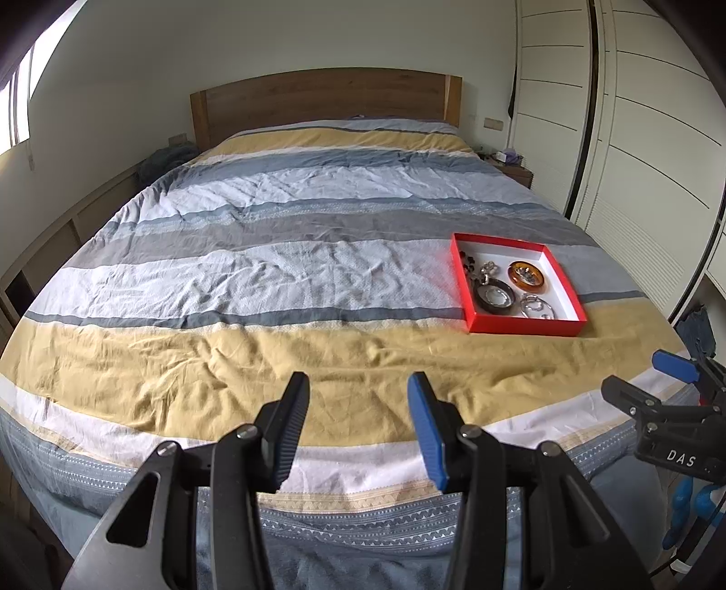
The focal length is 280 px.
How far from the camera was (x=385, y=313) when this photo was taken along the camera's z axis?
1.250 ft

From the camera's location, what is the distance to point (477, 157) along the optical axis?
122.6 cm

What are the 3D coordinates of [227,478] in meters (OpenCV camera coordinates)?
(-0.033, 0.043, 0.054)

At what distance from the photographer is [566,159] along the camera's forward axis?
116.4 centimetres

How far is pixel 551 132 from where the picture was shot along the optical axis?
1.205 meters

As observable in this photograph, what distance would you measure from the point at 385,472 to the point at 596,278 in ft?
1.920

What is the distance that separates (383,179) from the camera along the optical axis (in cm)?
83.1

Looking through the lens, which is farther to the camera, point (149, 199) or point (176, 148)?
point (176, 148)

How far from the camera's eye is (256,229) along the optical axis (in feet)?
1.868

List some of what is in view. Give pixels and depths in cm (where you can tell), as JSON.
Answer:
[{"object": "low shelf", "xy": [54, 245]}, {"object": "wooden headboard", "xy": [326, 97], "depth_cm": 142.3}, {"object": "bed", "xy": [272, 272], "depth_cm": 44.5}]

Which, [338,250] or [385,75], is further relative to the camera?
[385,75]

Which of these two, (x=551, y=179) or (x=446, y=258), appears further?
(x=551, y=179)

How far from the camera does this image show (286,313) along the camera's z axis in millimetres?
377

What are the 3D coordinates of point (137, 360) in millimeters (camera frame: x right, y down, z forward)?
(-318, 78, 301)

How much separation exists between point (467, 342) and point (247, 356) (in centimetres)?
27.7

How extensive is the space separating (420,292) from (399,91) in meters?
1.721

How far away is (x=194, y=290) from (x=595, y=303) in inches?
28.46

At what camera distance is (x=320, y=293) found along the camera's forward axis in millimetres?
409
